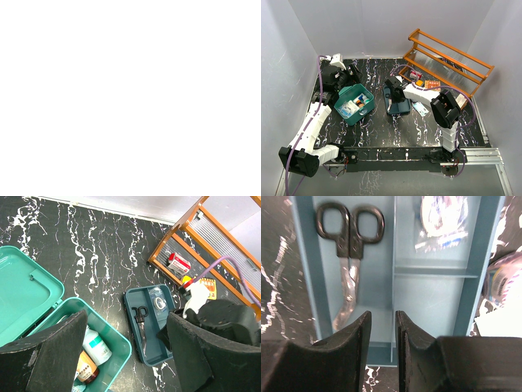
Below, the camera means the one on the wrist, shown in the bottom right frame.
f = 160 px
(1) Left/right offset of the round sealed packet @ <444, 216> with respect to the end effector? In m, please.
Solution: Right: 0.053 m.
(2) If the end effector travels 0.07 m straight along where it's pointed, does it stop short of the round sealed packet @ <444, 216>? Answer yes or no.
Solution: No.
